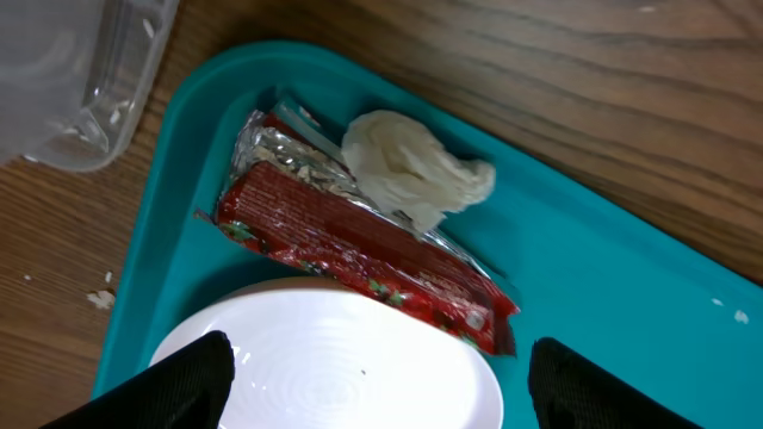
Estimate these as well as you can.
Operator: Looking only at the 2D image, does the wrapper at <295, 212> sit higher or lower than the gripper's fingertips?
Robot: Higher.
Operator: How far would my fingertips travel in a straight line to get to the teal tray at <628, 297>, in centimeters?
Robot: 15.4 centimeters.
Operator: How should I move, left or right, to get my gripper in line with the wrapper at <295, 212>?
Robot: Left.
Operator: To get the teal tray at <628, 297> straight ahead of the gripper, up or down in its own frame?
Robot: Down.
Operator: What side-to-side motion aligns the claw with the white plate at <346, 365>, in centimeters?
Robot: 1.9 centimeters left.
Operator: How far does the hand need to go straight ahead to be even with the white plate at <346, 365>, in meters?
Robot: 0.080 meters.
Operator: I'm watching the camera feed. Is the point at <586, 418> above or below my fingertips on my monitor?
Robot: Below.
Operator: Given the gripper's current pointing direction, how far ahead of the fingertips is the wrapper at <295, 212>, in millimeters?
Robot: 53 millimeters.
